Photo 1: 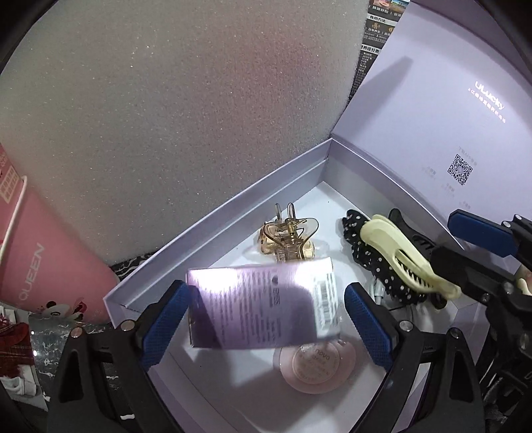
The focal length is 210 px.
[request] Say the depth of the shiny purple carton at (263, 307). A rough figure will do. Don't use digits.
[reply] Nine centimetres.
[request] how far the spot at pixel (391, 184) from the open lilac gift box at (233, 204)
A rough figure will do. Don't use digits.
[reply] Twelve centimetres.
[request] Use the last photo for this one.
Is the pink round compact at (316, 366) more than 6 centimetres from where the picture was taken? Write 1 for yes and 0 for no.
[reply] 1
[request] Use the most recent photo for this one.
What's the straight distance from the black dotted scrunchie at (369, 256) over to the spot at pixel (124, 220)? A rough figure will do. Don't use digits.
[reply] Nineteen centimetres.
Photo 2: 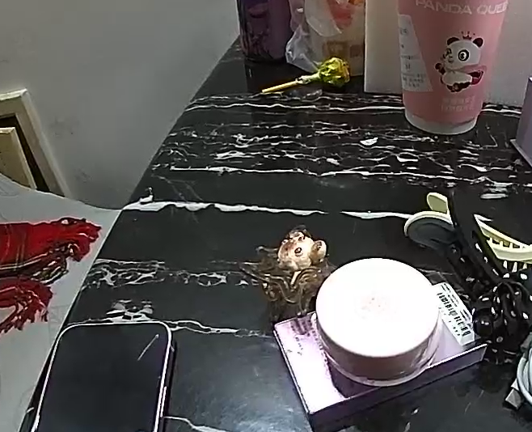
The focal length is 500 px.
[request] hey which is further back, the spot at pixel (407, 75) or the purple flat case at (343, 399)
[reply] The spot at pixel (407, 75).
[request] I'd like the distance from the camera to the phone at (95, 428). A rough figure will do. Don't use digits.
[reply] Twenty-one centimetres.
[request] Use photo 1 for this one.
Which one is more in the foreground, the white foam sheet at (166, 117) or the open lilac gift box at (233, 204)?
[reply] The white foam sheet.
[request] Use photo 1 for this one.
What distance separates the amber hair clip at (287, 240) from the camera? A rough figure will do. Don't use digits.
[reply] Fourteen centimetres.
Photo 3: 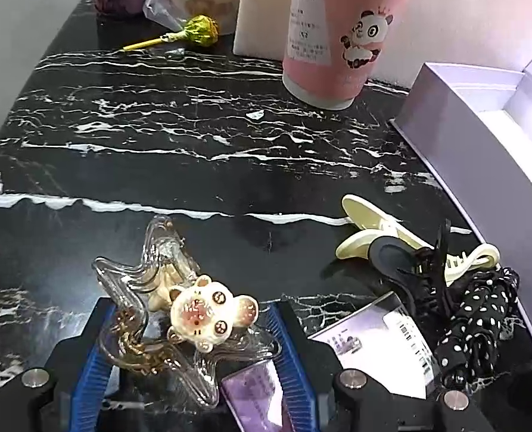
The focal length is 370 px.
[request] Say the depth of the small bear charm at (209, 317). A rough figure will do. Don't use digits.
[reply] Nine centimetres.
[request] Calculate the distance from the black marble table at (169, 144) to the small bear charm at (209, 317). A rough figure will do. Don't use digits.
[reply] Fourteen centimetres.
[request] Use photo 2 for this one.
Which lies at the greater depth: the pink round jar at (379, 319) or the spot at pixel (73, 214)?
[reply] The spot at pixel (73, 214).
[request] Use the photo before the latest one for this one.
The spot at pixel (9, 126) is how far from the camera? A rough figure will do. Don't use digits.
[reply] Eighty-four centimetres.
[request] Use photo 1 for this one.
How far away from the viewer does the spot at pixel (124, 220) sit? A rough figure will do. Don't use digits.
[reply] Thirteen centimetres.
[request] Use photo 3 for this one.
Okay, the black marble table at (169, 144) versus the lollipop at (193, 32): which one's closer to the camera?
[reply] The black marble table.
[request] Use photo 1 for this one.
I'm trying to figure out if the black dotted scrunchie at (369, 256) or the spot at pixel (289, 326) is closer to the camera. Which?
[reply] The spot at pixel (289, 326).
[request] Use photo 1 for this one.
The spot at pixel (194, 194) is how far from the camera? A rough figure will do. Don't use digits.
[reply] Fifteen centimetres.
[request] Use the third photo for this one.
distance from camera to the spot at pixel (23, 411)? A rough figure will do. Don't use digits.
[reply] Six centimetres.
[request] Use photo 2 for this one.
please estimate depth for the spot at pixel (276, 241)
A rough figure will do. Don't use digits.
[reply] Thirty centimetres.
